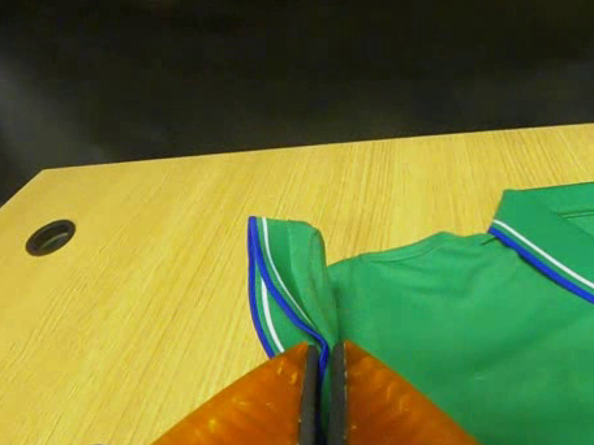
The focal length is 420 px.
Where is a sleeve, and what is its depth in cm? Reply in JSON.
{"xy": [291, 298], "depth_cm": 15.3}
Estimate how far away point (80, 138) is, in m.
0.488
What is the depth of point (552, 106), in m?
0.382
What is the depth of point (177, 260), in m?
0.283
